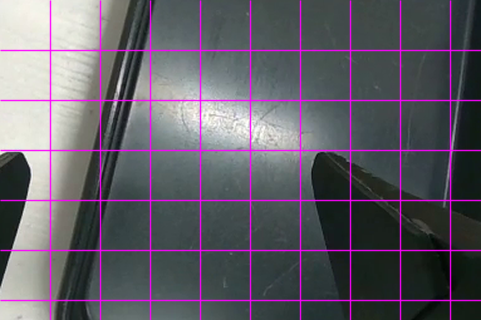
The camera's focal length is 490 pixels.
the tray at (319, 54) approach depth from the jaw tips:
12.0cm
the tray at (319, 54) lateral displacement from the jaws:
Right 8.2cm
